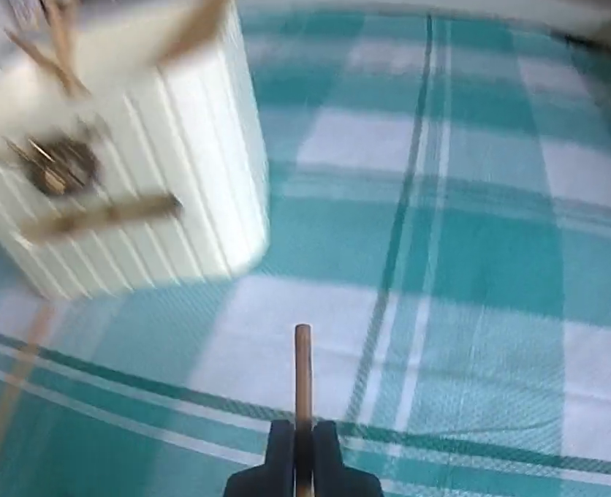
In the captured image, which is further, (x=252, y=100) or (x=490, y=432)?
(x=252, y=100)

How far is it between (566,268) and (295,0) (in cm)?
50.6

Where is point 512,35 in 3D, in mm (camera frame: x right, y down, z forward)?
(251, -272, 469)

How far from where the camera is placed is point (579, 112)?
34.6 centimetres

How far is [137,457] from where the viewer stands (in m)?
0.183

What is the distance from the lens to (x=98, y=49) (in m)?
0.254

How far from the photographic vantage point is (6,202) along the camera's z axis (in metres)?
0.191

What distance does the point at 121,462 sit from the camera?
18.1cm

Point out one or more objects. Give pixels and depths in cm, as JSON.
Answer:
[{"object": "wooden chopstick", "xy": [302, 378], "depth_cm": 13.4}]

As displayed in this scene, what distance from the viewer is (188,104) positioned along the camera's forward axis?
0.173m

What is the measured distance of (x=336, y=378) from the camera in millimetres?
202

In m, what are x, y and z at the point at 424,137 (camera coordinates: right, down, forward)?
(0.090, -0.086, 0.327)

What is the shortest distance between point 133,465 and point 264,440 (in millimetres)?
64

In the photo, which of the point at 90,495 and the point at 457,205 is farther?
the point at 457,205

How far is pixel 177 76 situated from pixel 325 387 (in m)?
0.149

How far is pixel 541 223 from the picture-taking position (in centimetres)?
25.5

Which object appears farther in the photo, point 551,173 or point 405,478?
point 551,173

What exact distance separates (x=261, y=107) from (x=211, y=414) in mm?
274
